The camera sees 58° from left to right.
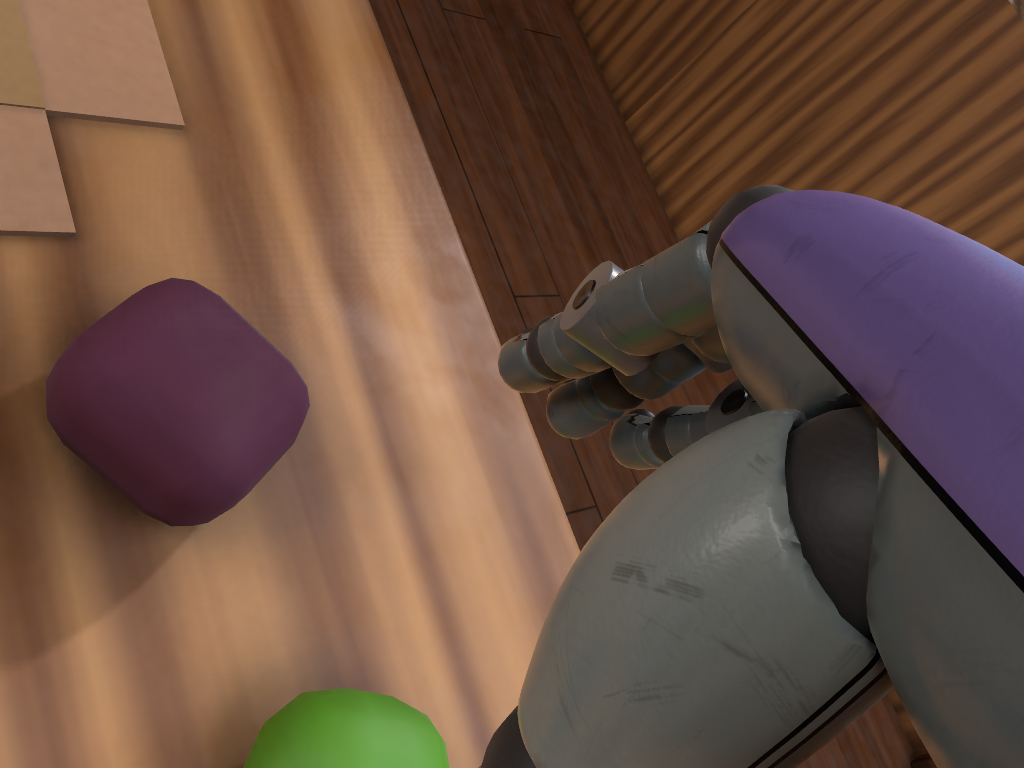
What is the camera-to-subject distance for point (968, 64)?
5.757 ft

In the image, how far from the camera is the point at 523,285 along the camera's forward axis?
1.852 metres

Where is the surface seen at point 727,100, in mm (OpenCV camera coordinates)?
(505, -665, 2150)

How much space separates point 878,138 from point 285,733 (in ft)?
6.362

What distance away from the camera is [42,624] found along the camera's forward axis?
25.2 centimetres

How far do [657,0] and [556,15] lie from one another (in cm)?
28.0

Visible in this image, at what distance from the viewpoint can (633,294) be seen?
0.151 m

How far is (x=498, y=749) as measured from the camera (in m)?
0.104

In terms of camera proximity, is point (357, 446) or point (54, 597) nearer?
point (54, 597)

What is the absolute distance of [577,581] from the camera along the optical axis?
0.305 ft

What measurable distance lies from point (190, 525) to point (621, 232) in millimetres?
1944

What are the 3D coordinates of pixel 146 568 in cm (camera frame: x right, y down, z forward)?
(-11.0, 5.5, 27.5)

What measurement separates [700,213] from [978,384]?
88.13 inches

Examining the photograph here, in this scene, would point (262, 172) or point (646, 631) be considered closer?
point (646, 631)

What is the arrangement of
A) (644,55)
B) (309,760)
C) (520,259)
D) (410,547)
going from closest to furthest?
(309,760)
(410,547)
(520,259)
(644,55)

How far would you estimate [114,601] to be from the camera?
0.265 meters

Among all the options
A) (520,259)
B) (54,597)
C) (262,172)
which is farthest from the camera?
(520,259)

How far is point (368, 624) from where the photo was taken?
310 mm

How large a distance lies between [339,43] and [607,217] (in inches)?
68.81

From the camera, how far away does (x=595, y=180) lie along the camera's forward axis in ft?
7.144

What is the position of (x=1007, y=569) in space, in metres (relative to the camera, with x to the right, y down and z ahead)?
(0.033, 0.013, 0.062)

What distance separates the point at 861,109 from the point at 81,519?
195.5 cm

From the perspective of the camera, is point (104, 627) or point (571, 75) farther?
point (571, 75)
